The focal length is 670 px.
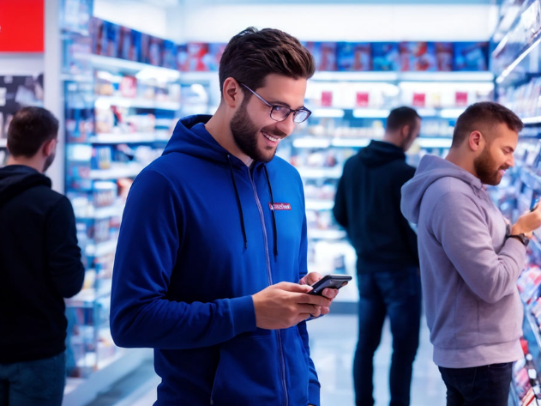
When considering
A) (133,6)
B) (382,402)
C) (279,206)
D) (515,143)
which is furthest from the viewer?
(133,6)

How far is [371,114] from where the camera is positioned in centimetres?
745

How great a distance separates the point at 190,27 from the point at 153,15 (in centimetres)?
59

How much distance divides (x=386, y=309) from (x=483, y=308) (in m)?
1.87

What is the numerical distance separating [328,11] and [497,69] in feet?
6.79

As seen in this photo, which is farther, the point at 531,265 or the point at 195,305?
the point at 531,265

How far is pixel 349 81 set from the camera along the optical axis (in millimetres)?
7540

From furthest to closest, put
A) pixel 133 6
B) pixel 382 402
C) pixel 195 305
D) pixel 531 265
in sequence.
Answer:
pixel 133 6 → pixel 382 402 → pixel 531 265 → pixel 195 305

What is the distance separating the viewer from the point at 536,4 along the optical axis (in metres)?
3.32

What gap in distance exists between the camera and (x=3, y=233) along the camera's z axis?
2799 millimetres

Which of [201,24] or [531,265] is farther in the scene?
[201,24]

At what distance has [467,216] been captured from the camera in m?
2.50

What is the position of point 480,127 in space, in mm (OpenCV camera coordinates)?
(849, -305, 2696)

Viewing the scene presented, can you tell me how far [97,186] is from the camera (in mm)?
5057

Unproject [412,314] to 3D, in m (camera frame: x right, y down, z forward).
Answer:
(0.90, 0.71, 4.22)

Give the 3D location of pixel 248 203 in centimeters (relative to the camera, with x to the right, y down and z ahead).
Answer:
(-6, 0, 185)

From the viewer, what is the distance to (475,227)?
8.15ft

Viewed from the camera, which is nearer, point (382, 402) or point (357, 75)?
point (382, 402)

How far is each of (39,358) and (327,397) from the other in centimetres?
259

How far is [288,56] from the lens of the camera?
1.75 m

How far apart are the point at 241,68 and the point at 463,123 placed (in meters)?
1.31

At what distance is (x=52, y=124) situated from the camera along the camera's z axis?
2.98 m

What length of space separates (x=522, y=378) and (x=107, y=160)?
3430 millimetres
